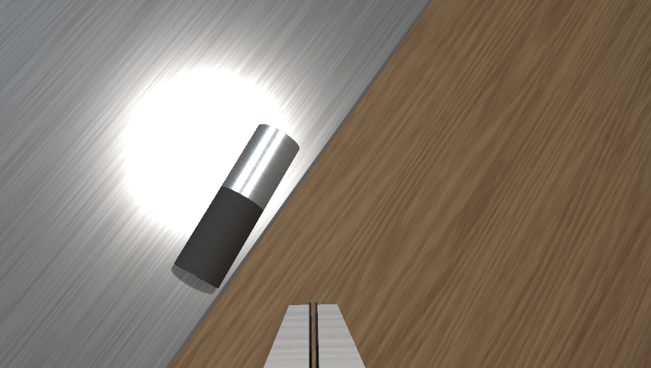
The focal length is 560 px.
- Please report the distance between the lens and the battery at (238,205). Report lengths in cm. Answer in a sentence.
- That's 22.8 centimeters.
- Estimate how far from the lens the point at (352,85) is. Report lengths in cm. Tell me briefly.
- Around 27.1 centimeters.
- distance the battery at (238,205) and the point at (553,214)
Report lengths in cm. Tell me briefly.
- ~108.7 centimeters
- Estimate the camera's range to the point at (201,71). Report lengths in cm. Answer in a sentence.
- I'd say 25.1 centimeters.
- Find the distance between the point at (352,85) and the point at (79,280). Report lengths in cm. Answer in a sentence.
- I get 15.0 centimeters.
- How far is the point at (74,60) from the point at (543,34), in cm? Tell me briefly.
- approx 118.6 centimeters
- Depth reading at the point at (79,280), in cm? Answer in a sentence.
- It's roughly 22.7 centimeters from the lens.
